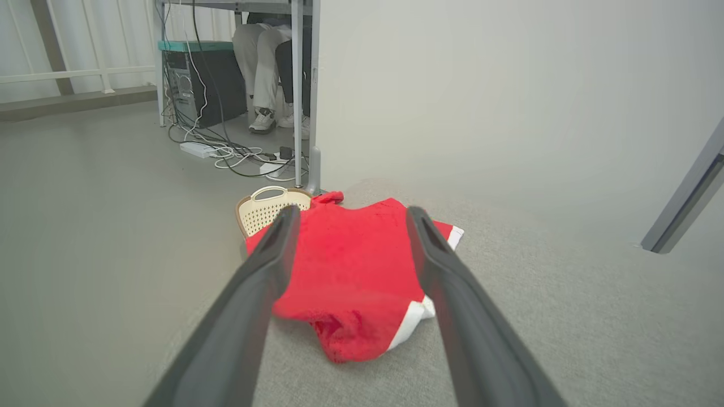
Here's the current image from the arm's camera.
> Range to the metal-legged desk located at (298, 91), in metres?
The metal-legged desk located at (298, 91) is at a depth of 1.060 metres.
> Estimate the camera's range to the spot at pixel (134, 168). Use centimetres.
The spot at pixel (134, 168) lies at roughly 140.0 centimetres from the camera.
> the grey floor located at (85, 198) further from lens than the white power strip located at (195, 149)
Nope.
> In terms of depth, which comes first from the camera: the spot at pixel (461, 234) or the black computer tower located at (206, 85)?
Of the two, the spot at pixel (461, 234) and the black computer tower located at (206, 85), the one nearest the camera is the spot at pixel (461, 234).
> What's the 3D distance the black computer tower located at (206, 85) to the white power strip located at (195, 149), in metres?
The real-world distance between the black computer tower located at (206, 85) and the white power strip located at (195, 149) is approximately 0.466 metres.
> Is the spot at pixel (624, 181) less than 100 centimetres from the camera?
Yep.
